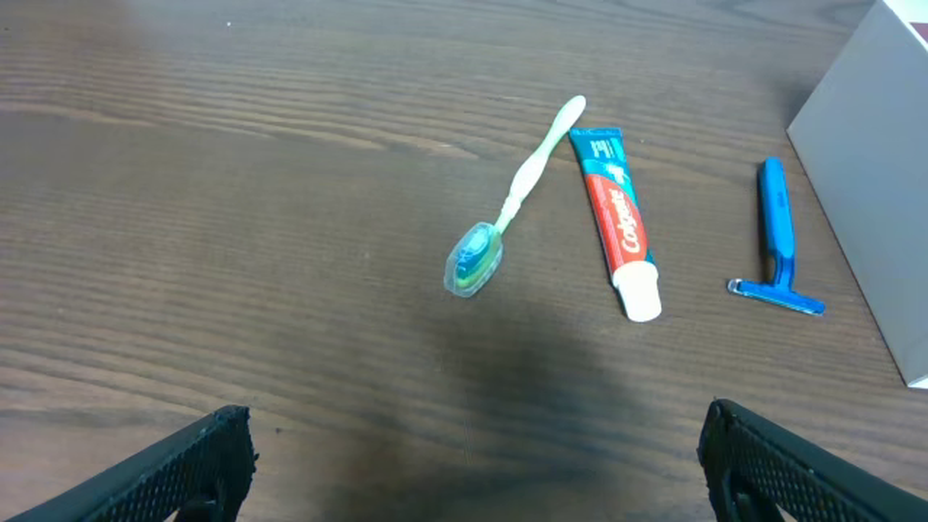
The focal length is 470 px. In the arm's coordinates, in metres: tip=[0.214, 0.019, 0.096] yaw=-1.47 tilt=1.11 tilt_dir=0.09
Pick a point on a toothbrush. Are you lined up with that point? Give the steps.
Toothbrush: at (474, 258)
Spot straight below the gripper: (453, 519)
Gap right in the image: about 0.006 m
Gap up in the image: about 0.113 m
Image right, in the arm's axes = (cos(yaw), sin(yaw)) = (cos(-1.47), sin(-1.47)) = (0.101, -0.995)
Image up, in the arm's axes = (-sin(yaw), cos(yaw)) = (0.995, 0.101)
Move = gap right * image right + gap up * image up = 0.006 * (0.101, -0.995) + 0.113 * (0.995, 0.101) = (0.113, 0.005) m
Target = tip + move = (0.214, 0.019) + (0.113, 0.005) = (0.327, 0.024) m
Distance to move = sqrt(0.113^2 + 0.005^2) = 0.113 m
Lined up (within 0.02 m)? 0.113 >= 0.02, so no
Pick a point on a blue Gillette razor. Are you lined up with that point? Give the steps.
Blue Gillette razor: at (775, 292)
Spot straight below the gripper: (453, 519)
Gap right in the image: about 0.158 m
Gap up in the image: about 0.102 m
Image right, in the arm's axes = (cos(yaw), sin(yaw)) = (cos(-1.47), sin(-1.47)) = (0.101, -0.995)
Image up, in the arm's axes = (-sin(yaw), cos(yaw)) = (0.995, 0.101)
Move = gap right * image right + gap up * image up = 0.158 * (0.101, -0.995) + 0.102 * (0.995, 0.101) = (0.117, -0.147) m
Target = tip + move = (0.214, 0.019) + (0.117, -0.147) = (0.331, -0.128) m
Distance to move = sqrt(0.117^2 + (-0.147)^2) = 0.188 m
Lined up (within 0.02 m)? 0.188 >= 0.02, so no
